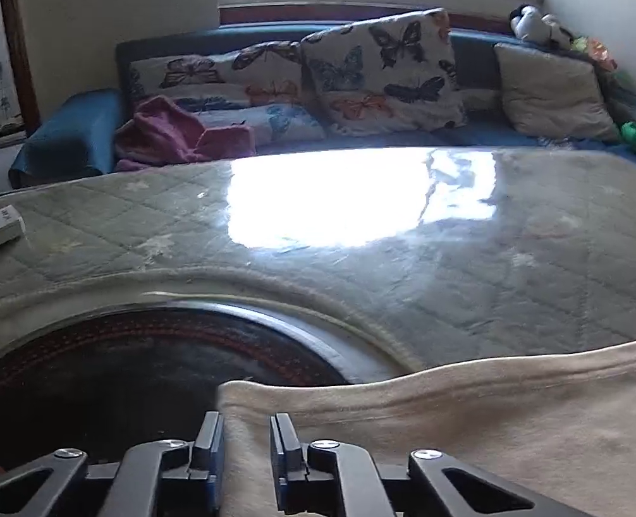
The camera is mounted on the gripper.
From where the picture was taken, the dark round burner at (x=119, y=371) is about 21.3 centimetres away.
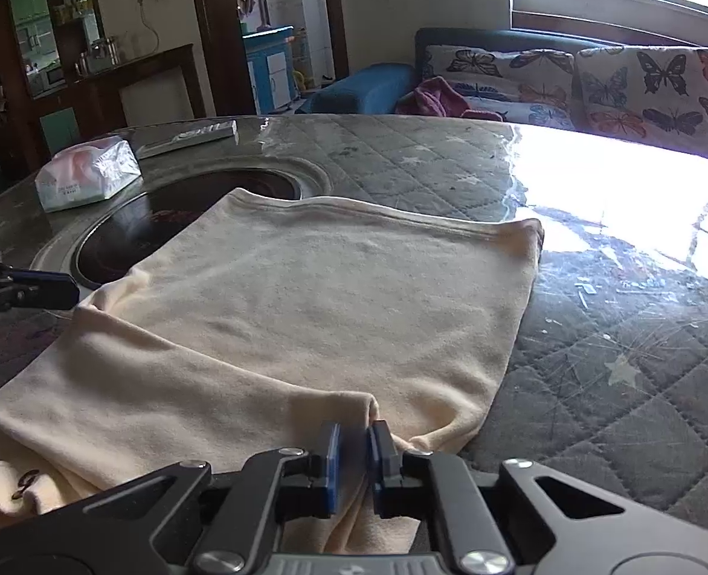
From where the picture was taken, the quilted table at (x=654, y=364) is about 20.5 centimetres away.
